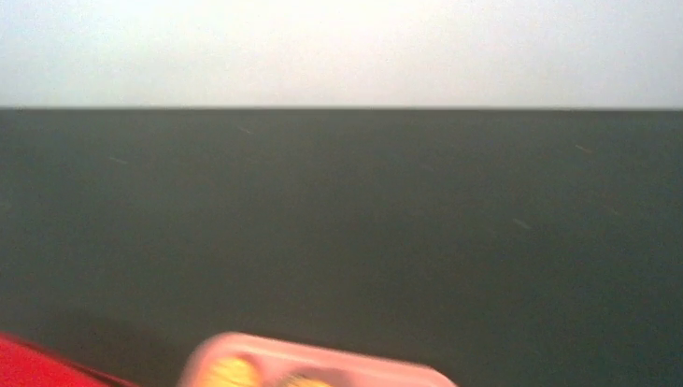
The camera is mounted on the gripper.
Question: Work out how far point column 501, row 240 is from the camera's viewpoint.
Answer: It's roughly 38.4cm from the lens.

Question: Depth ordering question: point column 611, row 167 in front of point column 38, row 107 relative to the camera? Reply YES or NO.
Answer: YES

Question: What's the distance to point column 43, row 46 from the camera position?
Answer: About 58.9cm.

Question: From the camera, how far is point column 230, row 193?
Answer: It's about 46.6cm away.

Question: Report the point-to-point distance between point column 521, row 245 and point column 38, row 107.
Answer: About 73.2cm apart.

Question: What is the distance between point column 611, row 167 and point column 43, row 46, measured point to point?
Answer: approx 76.6cm

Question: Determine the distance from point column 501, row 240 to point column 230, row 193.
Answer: Around 29.5cm, point to point.

